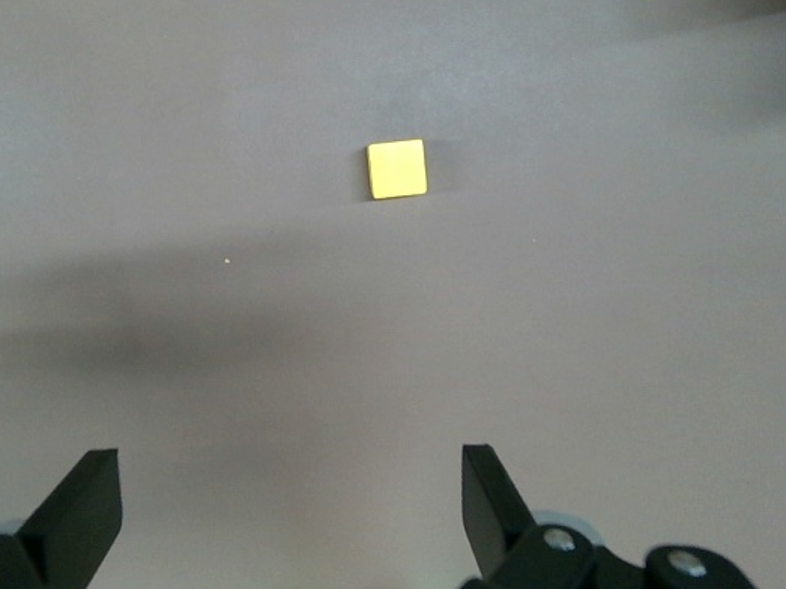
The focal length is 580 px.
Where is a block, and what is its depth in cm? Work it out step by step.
Position in the image: (396, 170)
Opposite edges: (366, 173), (426, 166)
Apparent size = sqrt((426 - 366)^2 + (173 - 166)^2) = 60 px
Actual size ≈ 5.4 cm
Distance from the camera = focal length * actual size / apparent size = 580 * 5.4 / 60 = 52.2 cm
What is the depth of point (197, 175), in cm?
58.1
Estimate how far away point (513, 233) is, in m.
0.579
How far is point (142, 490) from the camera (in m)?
0.639
